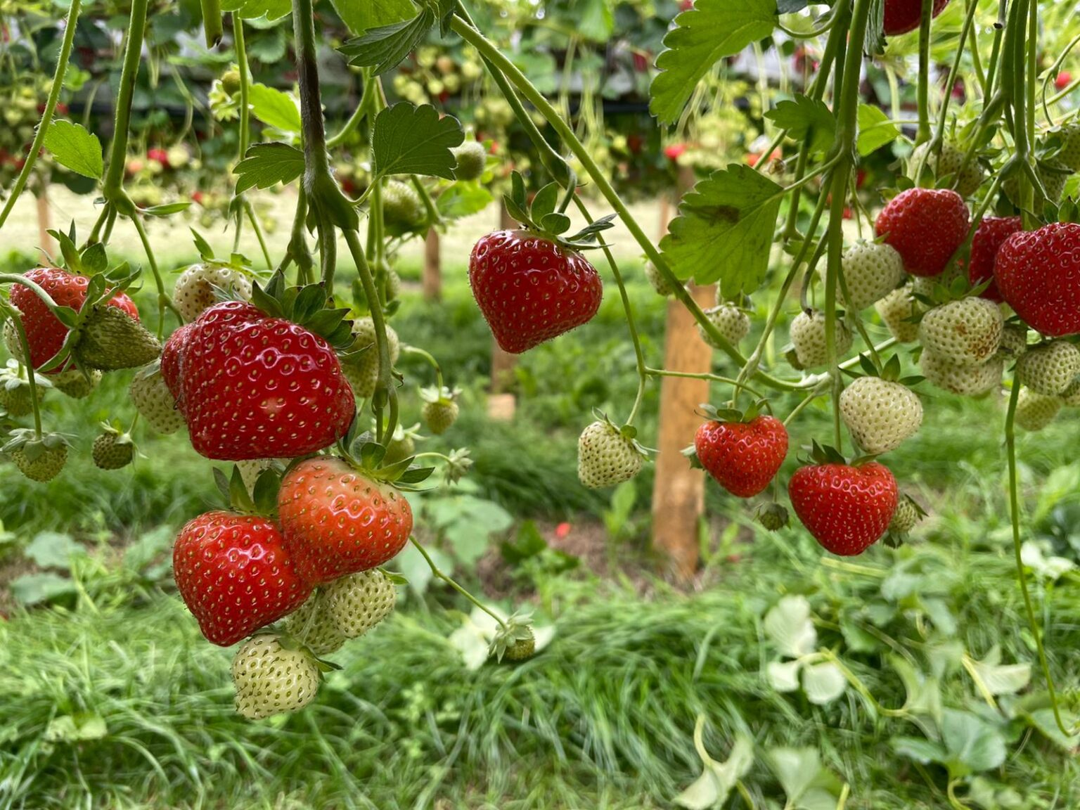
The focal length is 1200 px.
Question: What's the minimum gripper opening that fits around the green unripe strawberry located at column 114, row 342, in millimeters?
Answer: 18 millimeters.

Question: Can you estimate how wide the serrated green leaf located at column 725, row 230 actually is, in millimeters?
Answer: 39 millimeters.

Question: Wider than 20 millimeters? I mean the red strawberry located at column 260, row 386.
Answer: Yes.

